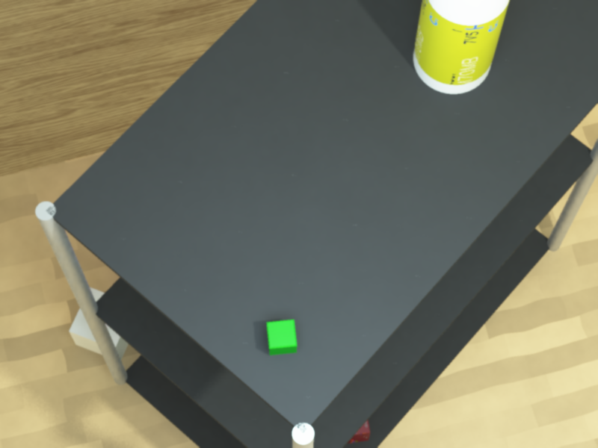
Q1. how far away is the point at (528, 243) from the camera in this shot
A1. 1.62 meters

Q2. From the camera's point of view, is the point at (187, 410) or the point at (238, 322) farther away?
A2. the point at (187, 410)

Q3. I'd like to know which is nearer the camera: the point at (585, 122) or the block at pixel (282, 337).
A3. the block at pixel (282, 337)

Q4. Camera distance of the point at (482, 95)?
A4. 1.13 meters

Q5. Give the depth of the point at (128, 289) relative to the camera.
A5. 1.33 meters

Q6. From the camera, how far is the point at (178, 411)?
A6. 1.55 meters

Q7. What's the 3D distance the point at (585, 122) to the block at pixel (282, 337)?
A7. 0.75 meters

